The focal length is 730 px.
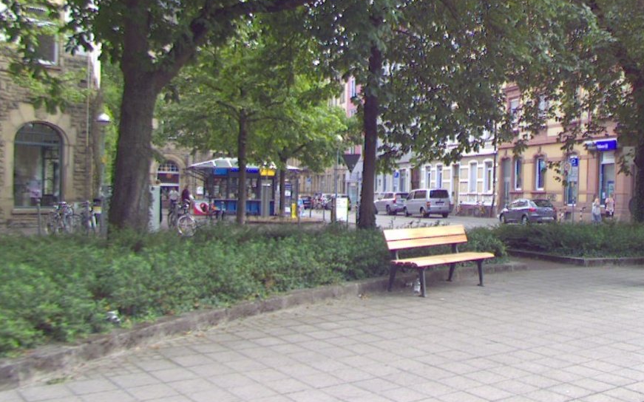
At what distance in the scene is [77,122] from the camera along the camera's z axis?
2631 cm

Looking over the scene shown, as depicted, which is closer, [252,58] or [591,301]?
[591,301]

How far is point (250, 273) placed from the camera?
799 centimetres

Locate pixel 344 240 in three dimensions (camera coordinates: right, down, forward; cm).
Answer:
(31, 51, 980)

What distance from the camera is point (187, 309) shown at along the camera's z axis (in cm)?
709

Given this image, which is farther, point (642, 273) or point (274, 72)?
point (274, 72)

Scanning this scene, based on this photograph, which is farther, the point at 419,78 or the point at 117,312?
the point at 419,78

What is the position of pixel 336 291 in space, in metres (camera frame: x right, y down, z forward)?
(0.19, 1.07, 8.99)

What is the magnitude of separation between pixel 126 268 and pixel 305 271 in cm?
270

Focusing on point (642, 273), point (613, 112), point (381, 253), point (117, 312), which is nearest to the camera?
point (117, 312)

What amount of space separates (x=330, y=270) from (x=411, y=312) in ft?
4.77

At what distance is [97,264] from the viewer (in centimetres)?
678

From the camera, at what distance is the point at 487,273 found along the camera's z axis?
1169 centimetres

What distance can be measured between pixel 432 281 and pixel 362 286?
164 cm

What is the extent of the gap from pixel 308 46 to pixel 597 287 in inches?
425

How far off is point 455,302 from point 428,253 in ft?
8.48

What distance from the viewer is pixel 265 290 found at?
820cm

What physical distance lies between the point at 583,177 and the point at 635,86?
21.7m

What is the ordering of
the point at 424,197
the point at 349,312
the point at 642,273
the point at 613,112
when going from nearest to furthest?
the point at 349,312
the point at 642,273
the point at 613,112
the point at 424,197

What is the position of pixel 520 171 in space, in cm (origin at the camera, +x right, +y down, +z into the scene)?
(1286, -187, 4668)

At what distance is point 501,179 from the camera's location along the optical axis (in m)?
48.1

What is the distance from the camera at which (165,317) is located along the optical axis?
666 cm

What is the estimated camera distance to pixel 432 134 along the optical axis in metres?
18.0
